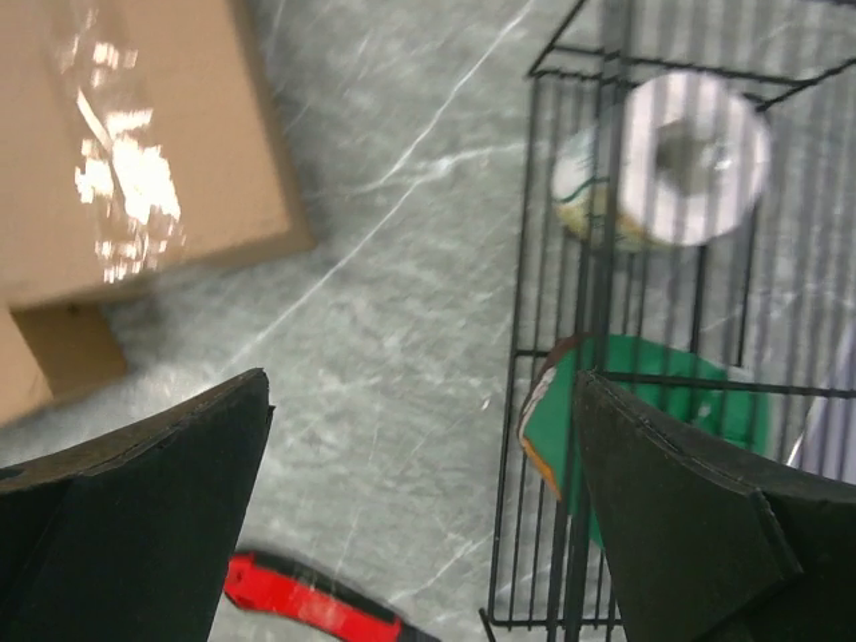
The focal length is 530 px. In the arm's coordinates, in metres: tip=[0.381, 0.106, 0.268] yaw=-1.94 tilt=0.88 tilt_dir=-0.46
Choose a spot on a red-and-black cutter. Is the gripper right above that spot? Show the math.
Red-and-black cutter: pixel (265, 582)
Going straight down, the gripper lands at: (400, 341)
Error right in the picture ≈ -0.099 m
Error up in the picture ≈ -0.173 m
Picture right, in the arm's axes = (cos(yaw), sin(yaw)) = (cos(-1.94), sin(-1.94)) = (-0.361, -0.933)
Picture up, in the arm's axes = (-sin(yaw), cos(yaw)) = (0.933, -0.361)
Move = error right × picture right + error up × picture up = -0.099 × (-0.361, -0.933) + (-0.173) × (0.933, -0.361) = (-0.126, 0.155) m
New position = tip + move = (0.381, 0.106) + (-0.126, 0.155) = (0.255, 0.261) m
Length of the move = √((-0.126)² + 0.155²) = 0.200 m
Lined up (within 0.02 m)? 0.200 ≥ 0.02, so no
